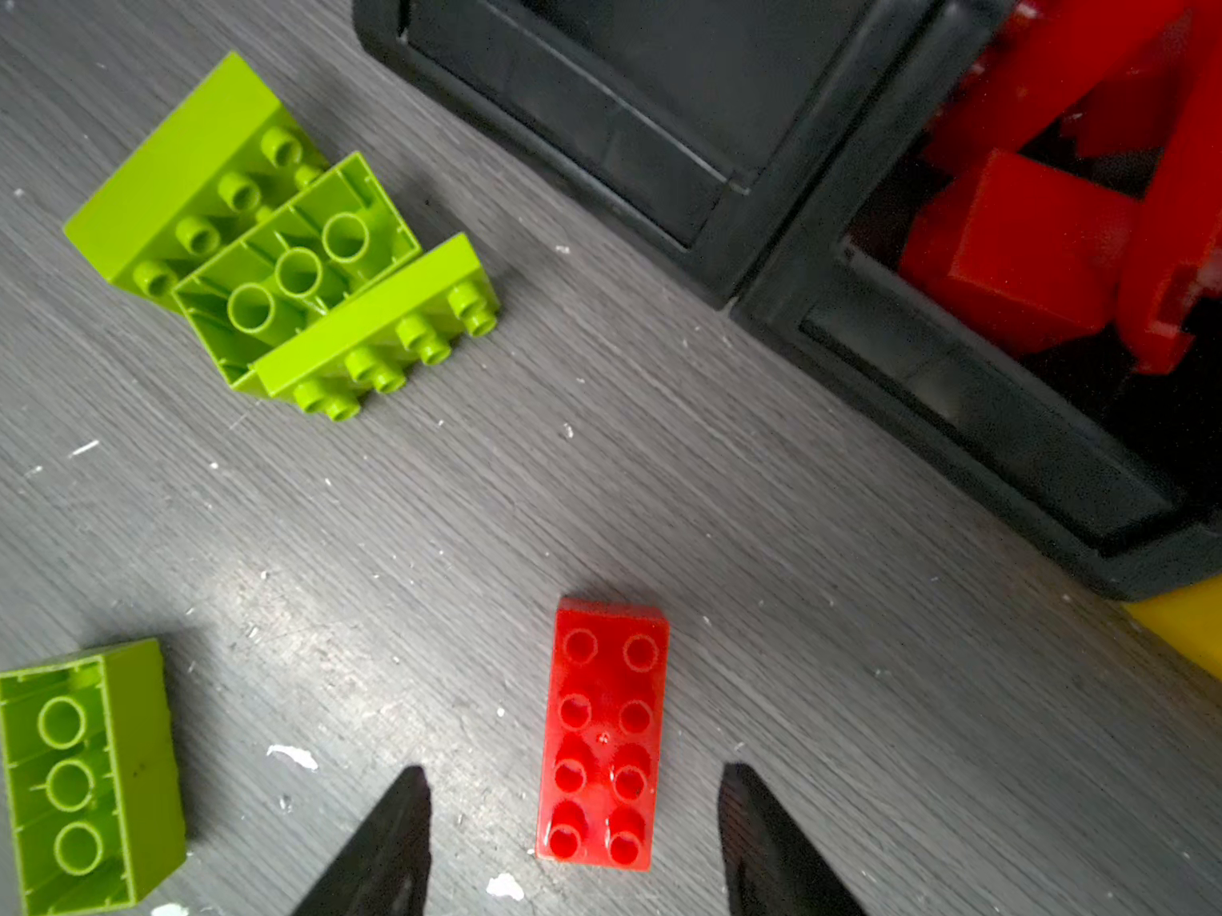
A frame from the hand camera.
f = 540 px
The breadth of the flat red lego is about 3 cm.
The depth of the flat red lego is 15 cm.
